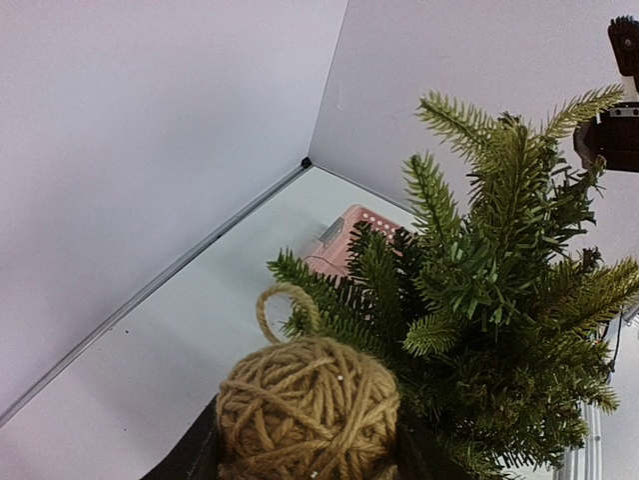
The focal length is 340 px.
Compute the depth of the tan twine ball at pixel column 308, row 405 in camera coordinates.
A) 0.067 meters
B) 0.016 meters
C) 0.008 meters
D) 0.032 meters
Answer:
A) 0.067 meters
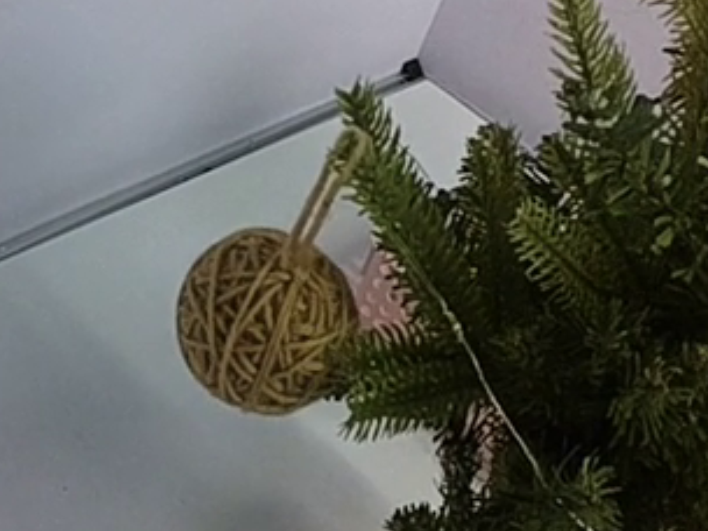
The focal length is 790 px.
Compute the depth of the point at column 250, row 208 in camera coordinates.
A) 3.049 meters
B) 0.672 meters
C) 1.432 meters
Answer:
B) 0.672 meters
